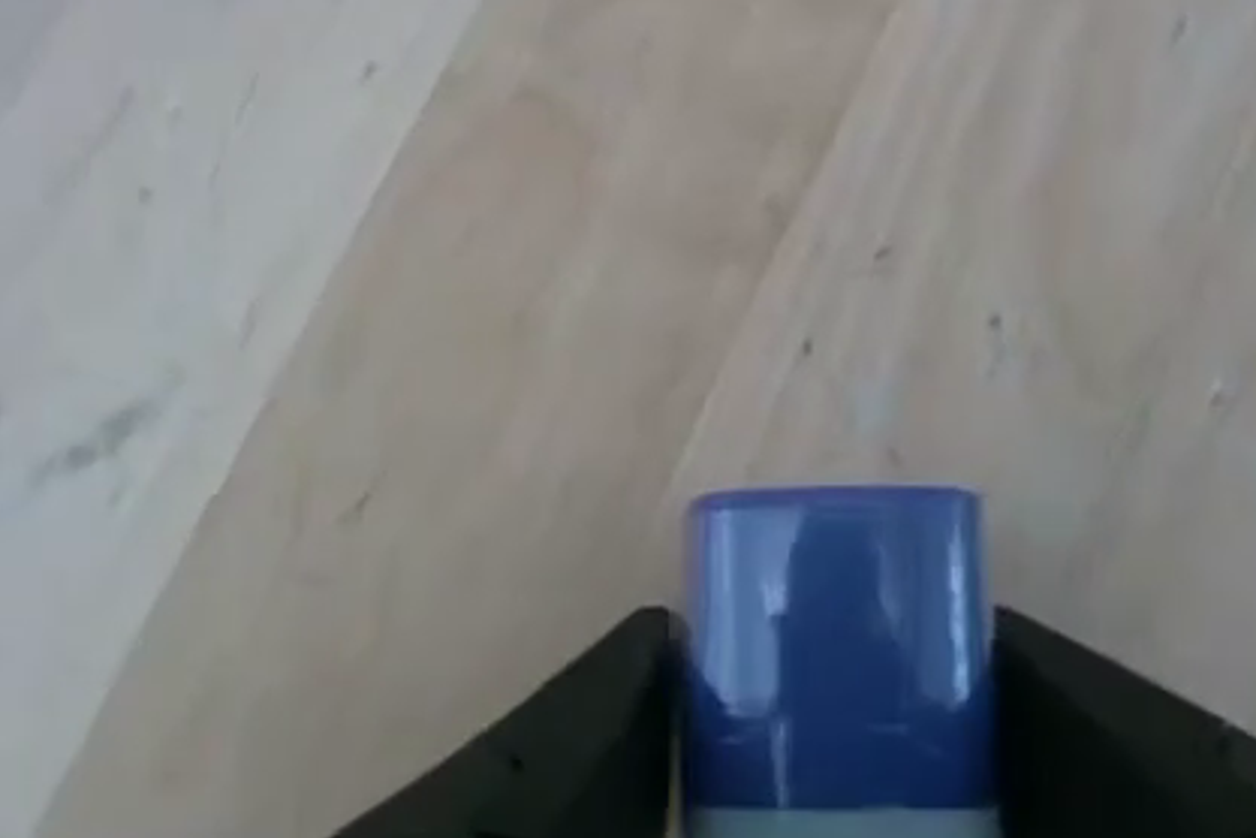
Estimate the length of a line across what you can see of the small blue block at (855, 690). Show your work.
Real size ≈ 2.9 cm
Opposite edges: (683, 696), (996, 686)
Apparent size = √((996 - 683)² + (696 - 686)²) = 313 px
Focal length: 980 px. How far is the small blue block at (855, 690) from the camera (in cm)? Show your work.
Distance = focal length · real size / apparent size = 980 · 2.9 / 313 = 9.1 cm
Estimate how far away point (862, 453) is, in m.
0.12
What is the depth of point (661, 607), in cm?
10.8
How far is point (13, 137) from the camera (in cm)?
11.8
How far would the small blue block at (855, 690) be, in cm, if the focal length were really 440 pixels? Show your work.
Distance = focal length · real size / apparent size = 440 · 2.9 / 313 = 4.1 cm
